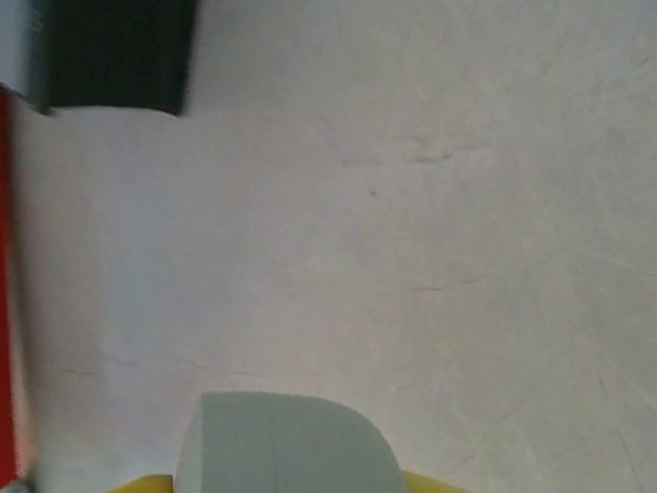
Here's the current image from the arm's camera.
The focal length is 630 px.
> Quick check: how far is the surface at [511, 80] from the surface at [297, 288]? Roughly is fine.
72 mm or so.
> Quick one: depth of the surface at [539, 311]? Roughly is fine.
Close to 121 mm.
> Can you see whether the surface at [207, 253] or the surface at [503, 168] is farther from the camera?
The surface at [207, 253] is more distant.
> the surface at [153, 424] or the surface at [314, 292] nearer to camera
The surface at [314, 292] is in front.
> What's the camera's distance to the surface at [511, 80]? Roughly is fine.
Approximately 119 mm.
> Estimate, in the real 3D scene, the distance from the surface at [207, 253] to the surface at [503, 168]. Roughly is fine.
Around 93 mm.
> Is the surface at [297, 288] nearer than 400 mm to the camera or not?
yes
> Give the 3D distance separating the surface at [314, 292] and the surface at [153, 424]. Roughly is fine.
~99 mm
